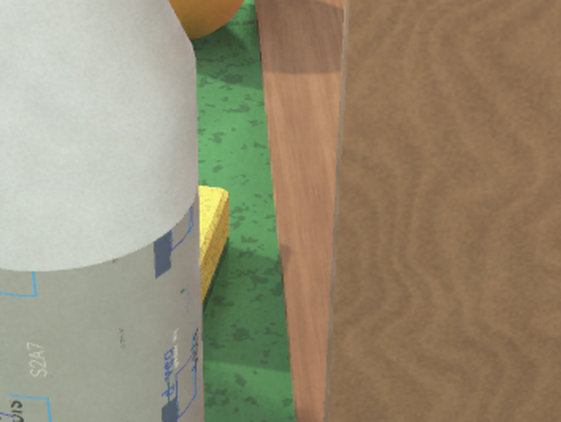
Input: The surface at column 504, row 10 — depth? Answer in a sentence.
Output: From where the picture was taken, the surface at column 504, row 10 is about 11.9 in away.
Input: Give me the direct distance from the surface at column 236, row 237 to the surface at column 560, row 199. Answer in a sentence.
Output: The straight-line distance between the surface at column 236, row 237 and the surface at column 560, row 199 is 11.0 in.
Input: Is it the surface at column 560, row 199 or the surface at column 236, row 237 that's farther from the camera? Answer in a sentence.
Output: Of the surface at column 560, row 199 and the surface at column 236, row 237, the more distant from the viewpoint is the surface at column 236, row 237.
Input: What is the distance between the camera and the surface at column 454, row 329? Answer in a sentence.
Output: Relative to the camera, the surface at column 454, row 329 sits at a depth of 14.1 in.
